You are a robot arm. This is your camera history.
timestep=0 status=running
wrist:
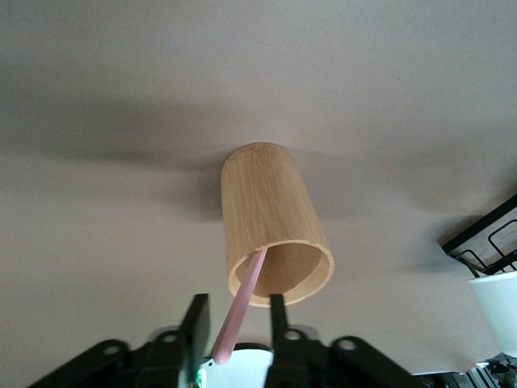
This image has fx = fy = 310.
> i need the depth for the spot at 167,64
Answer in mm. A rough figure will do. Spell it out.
Two hundred forty-two millimetres
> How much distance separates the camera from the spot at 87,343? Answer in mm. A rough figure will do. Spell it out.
Five hundred seven millimetres
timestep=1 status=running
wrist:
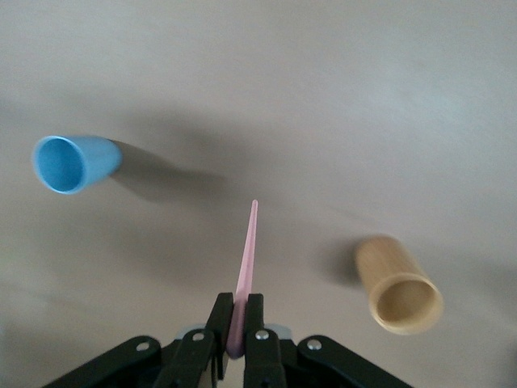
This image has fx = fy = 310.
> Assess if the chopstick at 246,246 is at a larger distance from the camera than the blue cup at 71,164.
No
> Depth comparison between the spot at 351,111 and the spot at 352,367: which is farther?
The spot at 351,111
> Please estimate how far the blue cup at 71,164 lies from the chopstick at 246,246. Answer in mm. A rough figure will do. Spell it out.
Three hundred ninety-nine millimetres
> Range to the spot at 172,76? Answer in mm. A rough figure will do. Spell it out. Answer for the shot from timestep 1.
Four hundred sixty-eight millimetres
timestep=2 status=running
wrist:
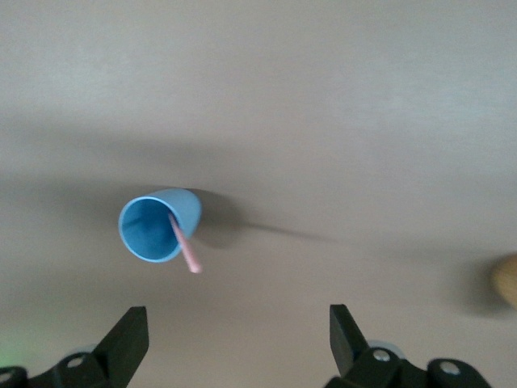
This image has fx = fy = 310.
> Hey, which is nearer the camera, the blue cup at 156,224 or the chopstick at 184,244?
The chopstick
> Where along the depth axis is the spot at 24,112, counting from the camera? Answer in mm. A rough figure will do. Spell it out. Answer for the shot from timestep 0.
Two hundred fifty-three millimetres
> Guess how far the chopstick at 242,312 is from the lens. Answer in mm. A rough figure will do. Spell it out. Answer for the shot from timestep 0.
One hundred forty-nine millimetres
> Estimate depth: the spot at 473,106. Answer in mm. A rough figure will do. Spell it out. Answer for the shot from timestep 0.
Three hundred two millimetres
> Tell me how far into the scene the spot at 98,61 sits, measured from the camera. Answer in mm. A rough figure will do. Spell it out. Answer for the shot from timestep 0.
Two hundred thirty-five millimetres
